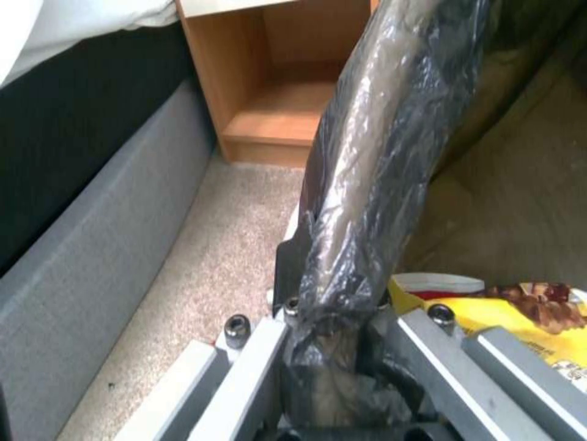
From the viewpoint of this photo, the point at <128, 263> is 58.4 cm away.
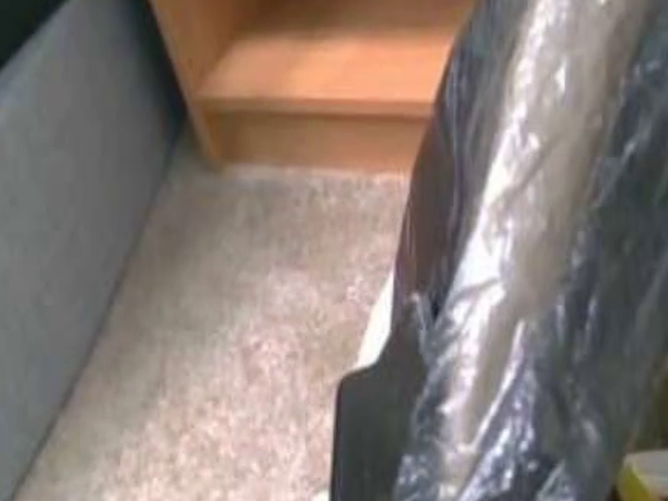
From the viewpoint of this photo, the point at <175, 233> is 80.0 cm away.
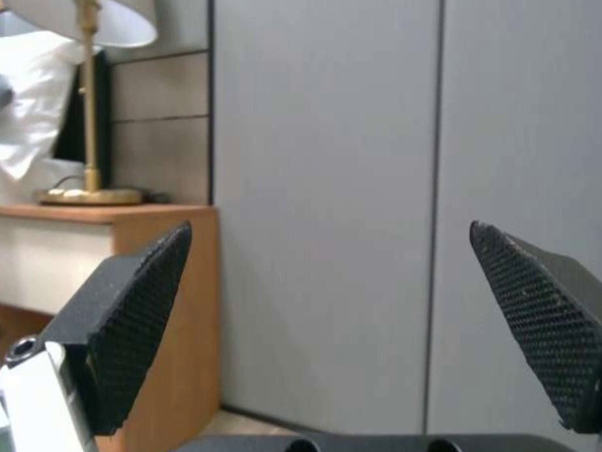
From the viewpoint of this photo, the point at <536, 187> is 61.4 cm away.
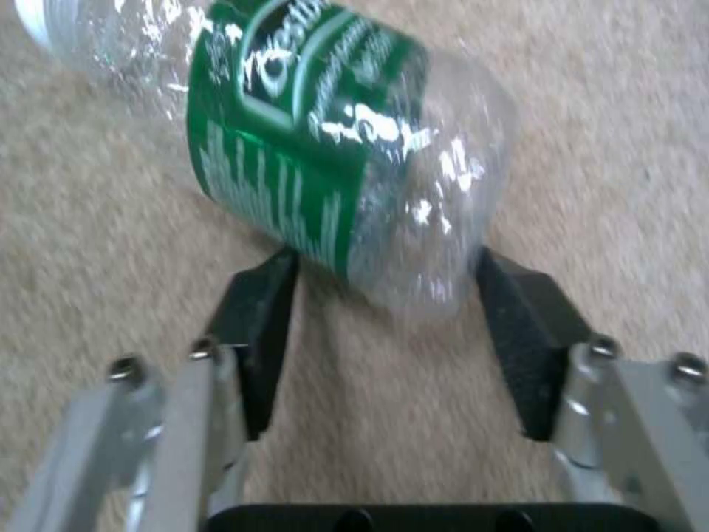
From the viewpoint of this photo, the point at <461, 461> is 15.8 cm away.
